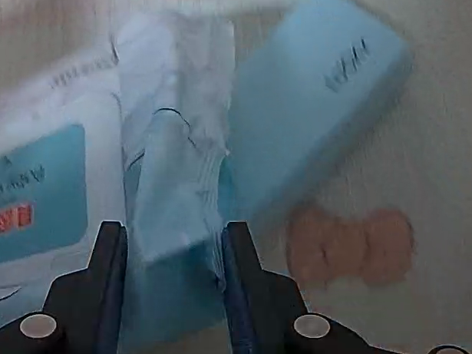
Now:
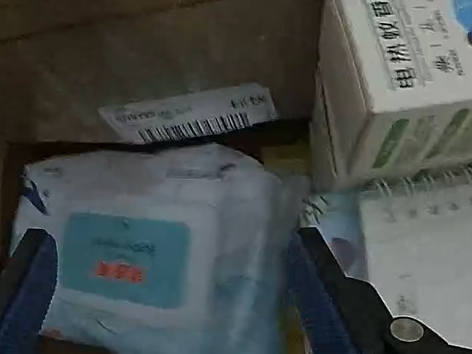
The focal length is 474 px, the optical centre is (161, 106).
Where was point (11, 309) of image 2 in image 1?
on the gripper
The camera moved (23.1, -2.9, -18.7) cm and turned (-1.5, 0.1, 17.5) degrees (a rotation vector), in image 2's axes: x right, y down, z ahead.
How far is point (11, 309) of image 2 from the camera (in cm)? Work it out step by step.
In image 1: it moves with the camera, so can't triangulate
Estimated depth: about 8.4 cm
